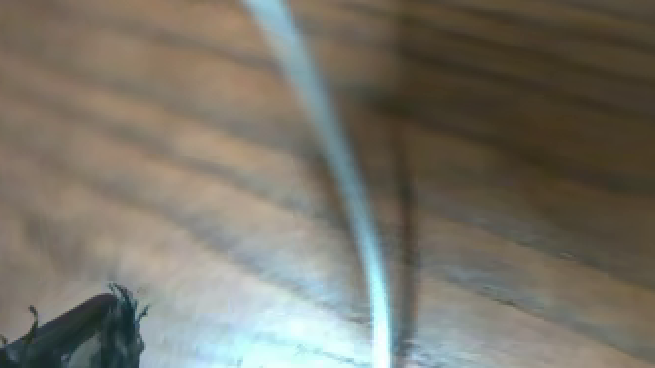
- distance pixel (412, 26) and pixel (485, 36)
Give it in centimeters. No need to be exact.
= 2
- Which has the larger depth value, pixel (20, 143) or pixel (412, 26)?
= pixel (20, 143)
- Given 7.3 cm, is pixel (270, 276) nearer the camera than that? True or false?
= False.
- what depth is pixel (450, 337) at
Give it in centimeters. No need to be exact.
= 15
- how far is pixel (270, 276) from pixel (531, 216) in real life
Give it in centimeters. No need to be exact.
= 6
